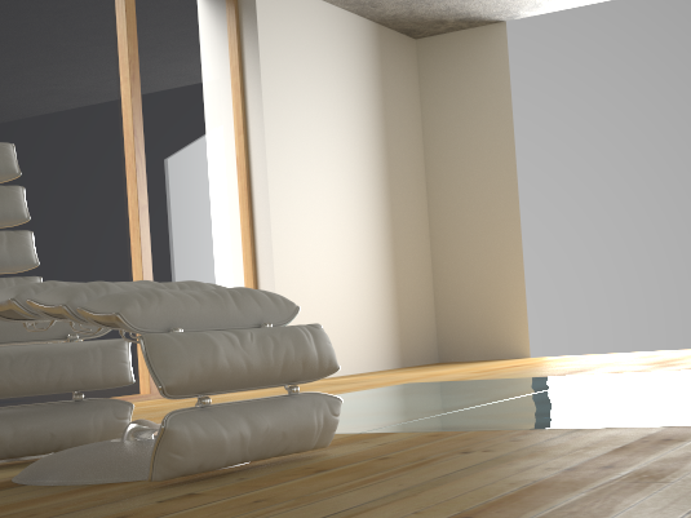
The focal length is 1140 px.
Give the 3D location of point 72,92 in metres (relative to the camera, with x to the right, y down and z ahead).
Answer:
(-1.33, -0.81, 5.70)

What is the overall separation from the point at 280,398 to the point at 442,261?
6104 mm

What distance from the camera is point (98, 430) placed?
3.02 m

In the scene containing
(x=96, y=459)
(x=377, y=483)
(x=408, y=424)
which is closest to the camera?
(x=377, y=483)

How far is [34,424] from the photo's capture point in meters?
2.93

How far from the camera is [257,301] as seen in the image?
2612 mm

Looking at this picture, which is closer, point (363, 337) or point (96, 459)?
point (96, 459)

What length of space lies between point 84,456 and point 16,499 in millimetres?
277

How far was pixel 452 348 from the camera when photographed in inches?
334

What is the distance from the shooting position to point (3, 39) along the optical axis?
17.5 ft

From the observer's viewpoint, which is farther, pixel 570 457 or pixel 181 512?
pixel 570 457

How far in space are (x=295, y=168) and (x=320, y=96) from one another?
24.4 inches

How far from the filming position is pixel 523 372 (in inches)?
235

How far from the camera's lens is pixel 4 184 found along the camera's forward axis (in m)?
5.26

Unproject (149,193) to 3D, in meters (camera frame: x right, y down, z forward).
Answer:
(-1.03, -0.34, 6.12)

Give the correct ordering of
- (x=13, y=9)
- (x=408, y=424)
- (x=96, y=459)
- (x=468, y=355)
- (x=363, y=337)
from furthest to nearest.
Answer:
(x=468, y=355) > (x=363, y=337) > (x=13, y=9) > (x=408, y=424) > (x=96, y=459)

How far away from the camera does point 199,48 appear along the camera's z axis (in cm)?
662

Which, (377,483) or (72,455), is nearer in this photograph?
(377,483)

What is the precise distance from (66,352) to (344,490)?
48.2 inches

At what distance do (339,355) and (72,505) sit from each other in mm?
5280

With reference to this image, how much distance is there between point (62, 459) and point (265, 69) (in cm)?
467

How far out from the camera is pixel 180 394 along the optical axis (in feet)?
7.45

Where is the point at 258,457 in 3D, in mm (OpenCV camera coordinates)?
(-182, 421, 2420)
